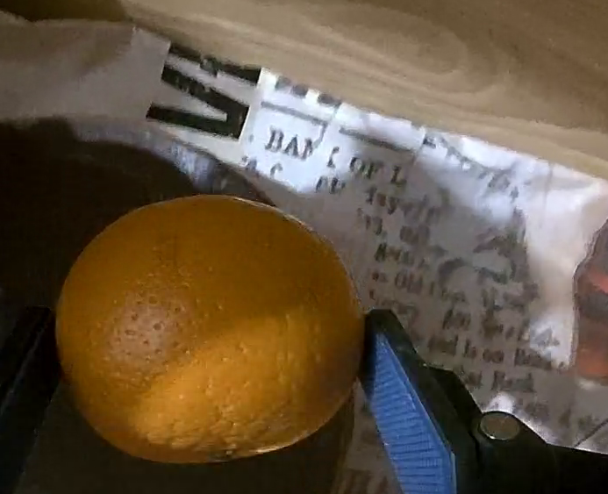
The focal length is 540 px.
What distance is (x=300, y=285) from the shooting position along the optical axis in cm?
9.7

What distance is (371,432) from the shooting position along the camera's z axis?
0.557 ft

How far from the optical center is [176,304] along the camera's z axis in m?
0.088

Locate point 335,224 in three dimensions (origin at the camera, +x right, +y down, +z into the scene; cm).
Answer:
(1.3, -0.9, 21.6)

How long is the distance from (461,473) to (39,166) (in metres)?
0.169

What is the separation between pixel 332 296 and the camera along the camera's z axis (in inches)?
4.00

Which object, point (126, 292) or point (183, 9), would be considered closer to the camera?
point (126, 292)

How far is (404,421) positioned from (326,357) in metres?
0.019

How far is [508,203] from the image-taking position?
0.223 meters

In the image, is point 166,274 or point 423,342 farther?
point 423,342

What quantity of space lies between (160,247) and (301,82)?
15.0cm

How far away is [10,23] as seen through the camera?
0.174 m

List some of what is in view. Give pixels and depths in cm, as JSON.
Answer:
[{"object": "newspaper-print cloth", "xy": [526, 288], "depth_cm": 21.3}]

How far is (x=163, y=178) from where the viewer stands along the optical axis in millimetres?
180

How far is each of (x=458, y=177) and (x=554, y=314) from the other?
0.231 ft

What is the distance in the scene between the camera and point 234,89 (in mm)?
225

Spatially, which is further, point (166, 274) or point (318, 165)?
point (318, 165)

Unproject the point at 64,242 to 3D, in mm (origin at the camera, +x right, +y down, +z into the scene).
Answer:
(-80, 0, 170)
